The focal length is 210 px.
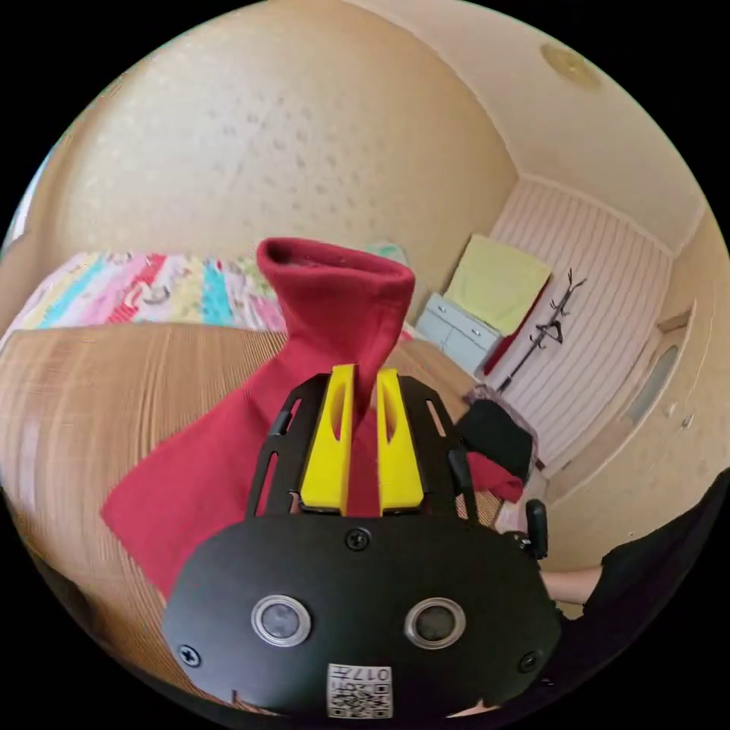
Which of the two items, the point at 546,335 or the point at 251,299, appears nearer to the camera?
the point at 251,299

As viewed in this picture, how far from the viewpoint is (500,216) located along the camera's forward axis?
8.358 ft

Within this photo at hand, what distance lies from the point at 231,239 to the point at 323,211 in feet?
2.666

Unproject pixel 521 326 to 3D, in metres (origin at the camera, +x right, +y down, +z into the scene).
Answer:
(2.144, -0.650, 2.534)

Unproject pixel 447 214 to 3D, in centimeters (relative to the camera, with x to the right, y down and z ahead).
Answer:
(100.0, -201.0, 217.9)

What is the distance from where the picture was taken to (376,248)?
5.512 feet

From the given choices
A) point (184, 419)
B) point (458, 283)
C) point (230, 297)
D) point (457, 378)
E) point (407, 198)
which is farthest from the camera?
point (458, 283)

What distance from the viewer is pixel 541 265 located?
2021mm

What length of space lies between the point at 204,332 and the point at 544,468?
401.1cm

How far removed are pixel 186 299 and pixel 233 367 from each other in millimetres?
542

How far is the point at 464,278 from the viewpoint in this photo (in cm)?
276.6

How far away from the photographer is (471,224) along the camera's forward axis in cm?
246.6

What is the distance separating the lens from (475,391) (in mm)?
1143

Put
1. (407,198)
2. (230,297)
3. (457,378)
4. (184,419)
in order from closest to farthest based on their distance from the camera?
(184,419) → (230,297) → (457,378) → (407,198)

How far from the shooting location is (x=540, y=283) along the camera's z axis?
2069mm

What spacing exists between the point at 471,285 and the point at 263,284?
269.2 cm

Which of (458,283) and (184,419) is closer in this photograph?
(184,419)

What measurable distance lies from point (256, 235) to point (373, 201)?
1.141 metres

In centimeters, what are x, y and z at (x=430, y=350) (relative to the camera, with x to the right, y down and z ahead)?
(45.5, -16.8, 154.7)

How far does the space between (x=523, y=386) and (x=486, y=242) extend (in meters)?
2.140

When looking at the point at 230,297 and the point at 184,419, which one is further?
the point at 230,297

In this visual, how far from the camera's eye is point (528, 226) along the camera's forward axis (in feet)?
7.430

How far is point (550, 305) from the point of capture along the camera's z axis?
2.189 metres
